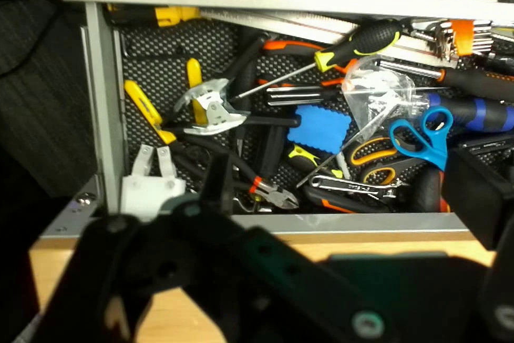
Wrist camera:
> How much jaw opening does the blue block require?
~5.3 centimeters
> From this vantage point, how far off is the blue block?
~43.5 centimeters
